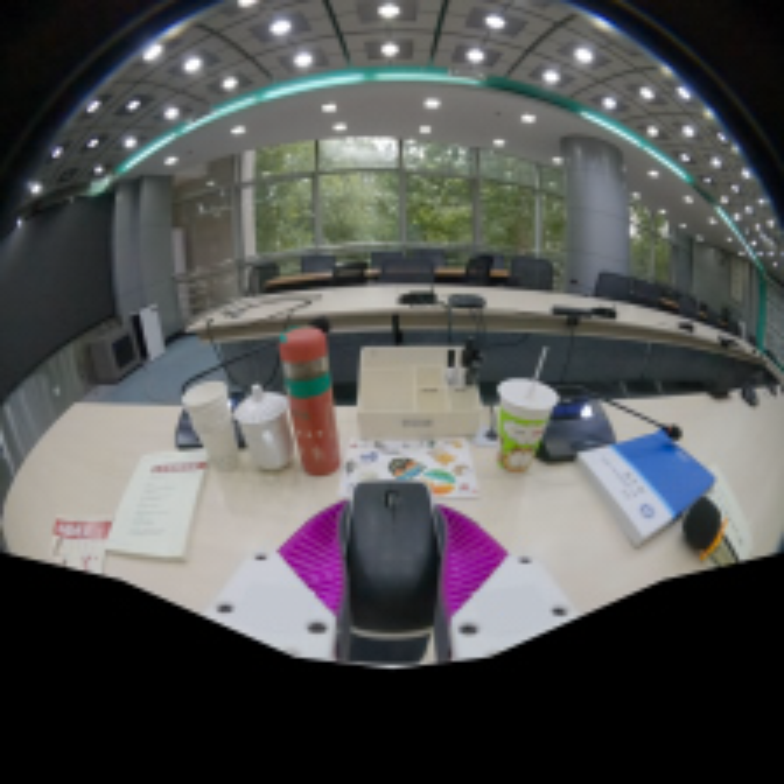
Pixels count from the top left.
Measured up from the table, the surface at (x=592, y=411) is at 4.7 cm.
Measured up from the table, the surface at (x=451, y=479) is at 0.0 cm.
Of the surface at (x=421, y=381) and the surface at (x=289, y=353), the surface at (x=289, y=353) is higher.
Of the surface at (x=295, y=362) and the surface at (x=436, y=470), the surface at (x=436, y=470) is lower.
